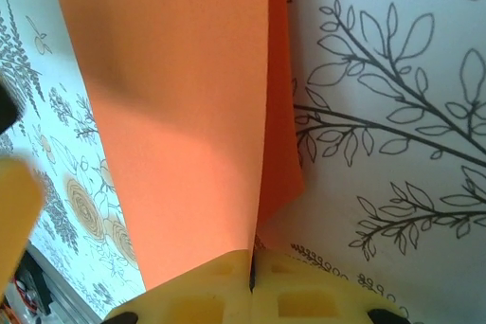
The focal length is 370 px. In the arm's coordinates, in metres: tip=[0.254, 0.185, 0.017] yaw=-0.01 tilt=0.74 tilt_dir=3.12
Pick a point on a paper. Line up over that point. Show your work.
Paper: at (169, 89)
Spot straight below the gripper: (275, 247)
Offset right in the picture ≈ -0.035 m
Offset up in the picture ≈ 0.038 m
Picture right, in the arm's axes = (cos(yaw), sin(yaw)) = (cos(-0.01), sin(-0.01)) = (1.000, -0.010)
Picture up, in the arm's axes = (-sin(yaw), cos(yaw)) = (0.010, 1.000)
Move = offset right × picture right + offset up × picture up = -0.035 × (1.000, -0.010) + 0.038 × (0.010, 1.000) = (-0.035, 0.038) m
Goal = tip + move = (0.254, 0.185) + (-0.035, 0.038) = (0.219, 0.223) m
Distance to move = √((-0.035)² + 0.038²) = 0.052 m
Already lined up (within 0.02 m)? 0.052 ≥ 0.02, so no
